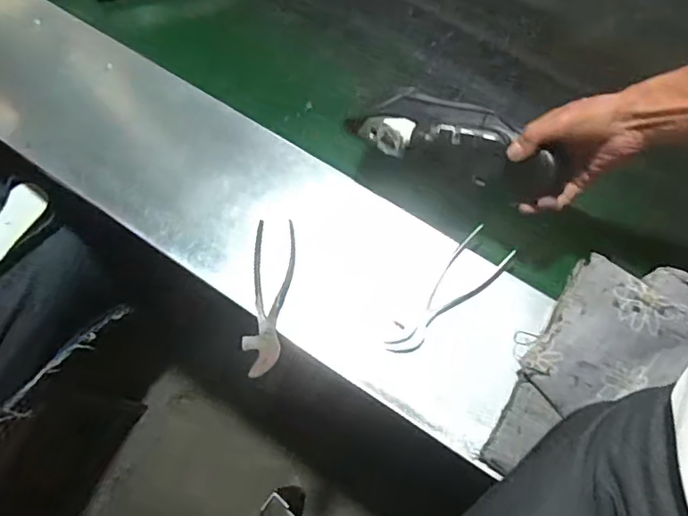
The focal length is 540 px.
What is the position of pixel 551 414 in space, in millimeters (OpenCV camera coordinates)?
(228, 173, 580)

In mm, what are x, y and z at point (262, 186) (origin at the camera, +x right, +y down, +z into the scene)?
(-109, -97, 739)

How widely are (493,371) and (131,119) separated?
61.3 cm

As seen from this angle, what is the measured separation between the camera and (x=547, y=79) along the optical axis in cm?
81.9

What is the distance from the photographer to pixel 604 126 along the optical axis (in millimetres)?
532

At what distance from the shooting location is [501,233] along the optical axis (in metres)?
0.716

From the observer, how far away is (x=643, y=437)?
17.39 inches

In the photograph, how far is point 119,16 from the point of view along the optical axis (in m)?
0.909

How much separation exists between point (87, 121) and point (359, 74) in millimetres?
404

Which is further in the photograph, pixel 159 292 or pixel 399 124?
pixel 159 292

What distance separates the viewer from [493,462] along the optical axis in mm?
573

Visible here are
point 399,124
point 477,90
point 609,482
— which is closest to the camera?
point 609,482

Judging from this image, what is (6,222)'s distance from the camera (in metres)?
0.885

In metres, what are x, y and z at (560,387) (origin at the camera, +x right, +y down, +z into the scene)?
(0.235, 0.140, 0.569)

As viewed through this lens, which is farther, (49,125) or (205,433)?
(205,433)

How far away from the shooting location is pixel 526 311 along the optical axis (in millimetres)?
645

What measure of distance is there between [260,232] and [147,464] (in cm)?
84.8

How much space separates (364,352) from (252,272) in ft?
0.585

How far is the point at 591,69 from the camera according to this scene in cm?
82.2

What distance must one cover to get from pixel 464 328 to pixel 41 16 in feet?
2.733

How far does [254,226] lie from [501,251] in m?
0.326

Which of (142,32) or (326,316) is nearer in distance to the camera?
(326,316)

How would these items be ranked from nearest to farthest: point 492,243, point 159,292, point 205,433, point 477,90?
point 492,243 < point 477,90 < point 159,292 < point 205,433
